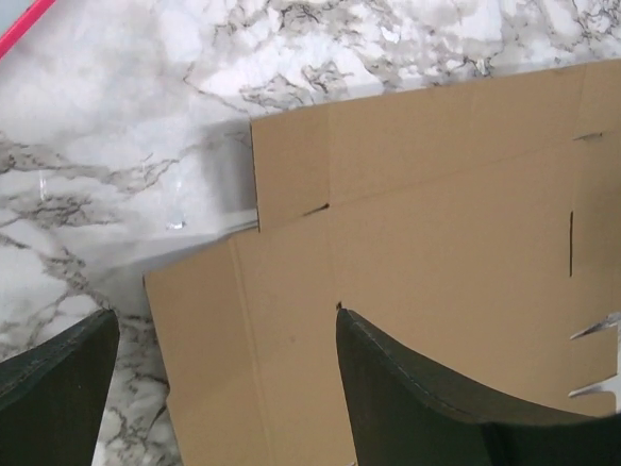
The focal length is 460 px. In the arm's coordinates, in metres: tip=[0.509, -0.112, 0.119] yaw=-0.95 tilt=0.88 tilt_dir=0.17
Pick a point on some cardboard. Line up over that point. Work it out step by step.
Cardboard: at (470, 202)
Where the gripper would land: (156, 286)
Offset right in the image: about 0.242 m
Offset up in the image: about 0.041 m
Image right, in the arm's axes = (cos(yaw), sin(yaw)) = (cos(-0.95), sin(-0.95)) = (0.582, -0.813)
Image up, in the arm's axes = (-sin(yaw), cos(yaw)) = (0.813, 0.582)
Move = offset right * image right + offset up * image up = 0.242 * (0.582, -0.813) + 0.041 * (0.813, 0.582) = (0.174, -0.173) m
Goal = tip + move = (0.509, -0.112) + (0.174, -0.173) = (0.683, -0.285) m
Length of the move = sqrt(0.174^2 + (-0.173)^2) = 0.245 m
Already lined up (within 0.02 m)? 0.245 >= 0.02, so no
